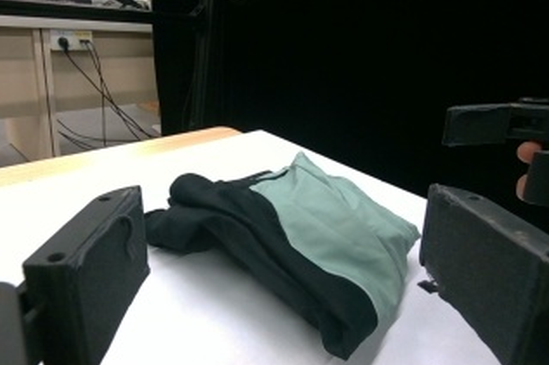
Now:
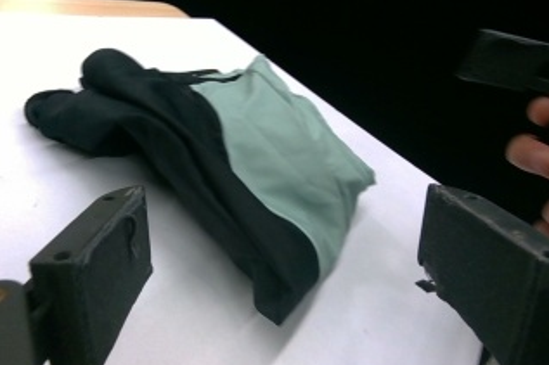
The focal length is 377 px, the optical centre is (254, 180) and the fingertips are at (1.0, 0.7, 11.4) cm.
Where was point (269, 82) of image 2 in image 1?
[309, 171]
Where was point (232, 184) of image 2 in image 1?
[291, 255]
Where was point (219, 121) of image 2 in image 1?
[274, 210]
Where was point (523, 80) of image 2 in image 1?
[501, 134]
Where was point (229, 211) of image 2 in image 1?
[291, 275]
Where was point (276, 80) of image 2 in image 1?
[314, 169]
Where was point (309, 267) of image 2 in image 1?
[364, 309]
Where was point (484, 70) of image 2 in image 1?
[464, 135]
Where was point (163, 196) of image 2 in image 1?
[242, 275]
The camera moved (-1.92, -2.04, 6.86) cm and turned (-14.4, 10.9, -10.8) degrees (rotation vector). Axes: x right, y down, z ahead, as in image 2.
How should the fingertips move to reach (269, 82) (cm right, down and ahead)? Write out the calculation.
In image 1: (309, 171)
Lens distortion: small
With the camera's turn undone = (309, 171) rotated by (14.4, -10.9, 10.8) degrees = (247, 79)
Parallax in x = 247 − 269 = -22 px
Pixels from centre = 247 − 254 = -7 px
Depth = (focal length × move right − pixels from centre × move ahead) ÷ parallax = (377 × (-1.92) − (-7) × 6.86) ÷ (-22) = (-723.84 − (-48.02)) ÷ (-22) = -675.82 ÷ (-22) = 30.7 cm
Right of the camera = (x − centre x) × depth ÷ focal length = (269 − 254) × 30.7 ÷ 377 = 1.2 cm
Down from the camera = (y − centre y) × depth ÷ focal length = (82 − 180) × 30.7 ÷ 377 = -8.0 cm
From the fingertips = (right, down, depth) − fingertips = (1.2, -8.0, 30.7) − (1.0, 0.7, 11.4) = (0.2, -8.7, 19.3) cm
Between the fingers? no
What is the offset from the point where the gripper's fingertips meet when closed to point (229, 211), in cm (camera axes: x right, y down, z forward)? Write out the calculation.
In image 1: (291, 275)
Lens distortion: small
With the camera's turn undone = (291, 275) rotated by (14.4, -10.9, 10.8) degrees = (210, 177)
Parallax in y = 177 − 211 = -34 px
Pixels from centre = 177 − 180 = -3 px
Depth = (focal length × move down − pixels from centre × move ahead) ÷ parallax = (377 × (-2.04) − (-3) × 6.86) ÷ (-34) = (-769.08 − (-20.58)) ÷ (-34) = -748.5 ÷ (-34) = 22.0 cm
Right of the camera = (x − centre x) × depth ÷ focal length = (229 − 254) × 22.0 ÷ 377 = -1.5 cm
Down from the camera = (y − centre y) × depth ÷ focal length = (211 − 180) × 22.0 ÷ 377 = 1.8 cm
From the fingertips = (right, down, depth) − fingertips = (-1.5, 1.8, 22.0) − (1.0, 0.7, 11.4) = (-2.5, 1.1, 10.6) cm
Between the fingers? no
